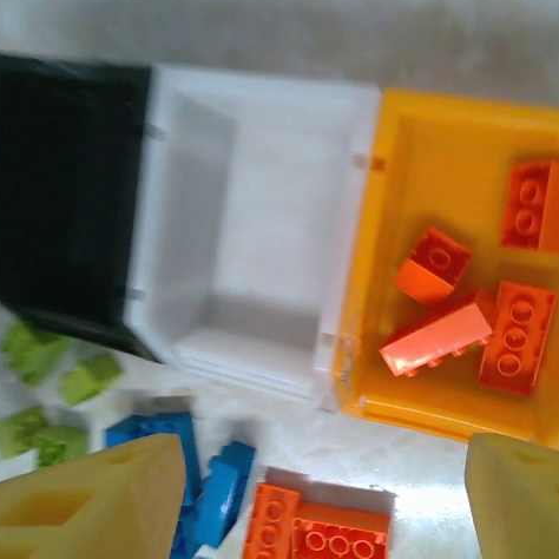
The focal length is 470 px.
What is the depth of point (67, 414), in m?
0.38
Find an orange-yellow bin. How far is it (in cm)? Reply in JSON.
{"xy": [446, 151], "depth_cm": 28.2}
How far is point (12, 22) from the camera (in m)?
0.36
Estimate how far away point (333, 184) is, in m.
0.30
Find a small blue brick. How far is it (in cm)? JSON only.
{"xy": [218, 506], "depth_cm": 31.3}
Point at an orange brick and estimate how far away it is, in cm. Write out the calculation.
Location: (538, 219)
Opposite edges: (533, 249), (546, 162)
Span in the image = sqrt((546 - 533)^2 + (249 - 162)^2) = 88 px
Actual span: about 4.7 cm
Distance from the camera = focal length * actual span / span in the image = 470 * 4.7 / 88 = 25.1 cm
